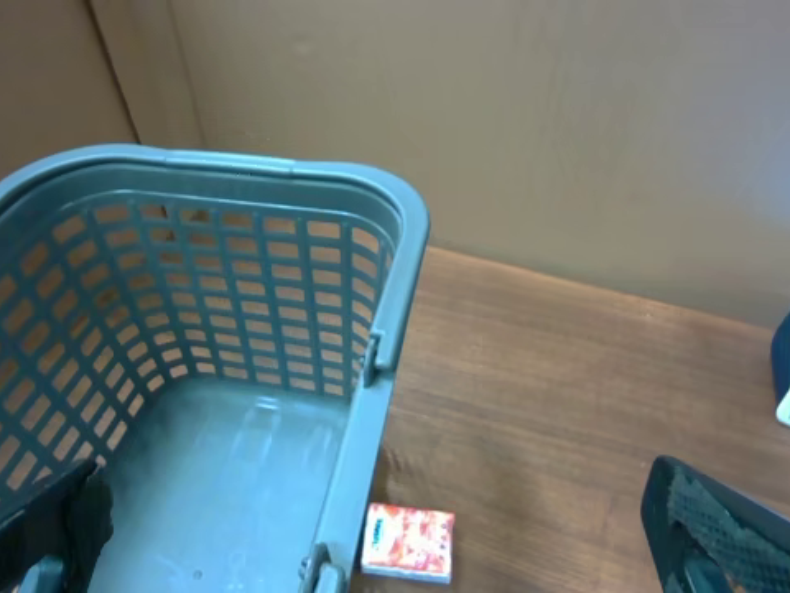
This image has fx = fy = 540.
The axial distance from the jaws to the basket located at <140, 322> is 0.356 meters.
In the left-right direction, the basket located at <140, 322> is displaced from the claw by 0.217 meters to the left.
